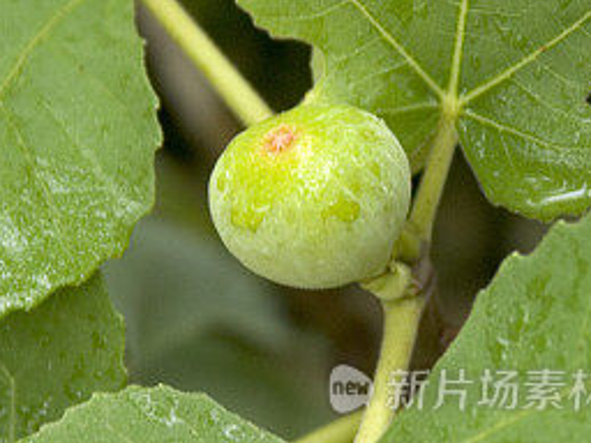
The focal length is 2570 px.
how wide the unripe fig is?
28 millimeters
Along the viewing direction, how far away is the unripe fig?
350 millimeters
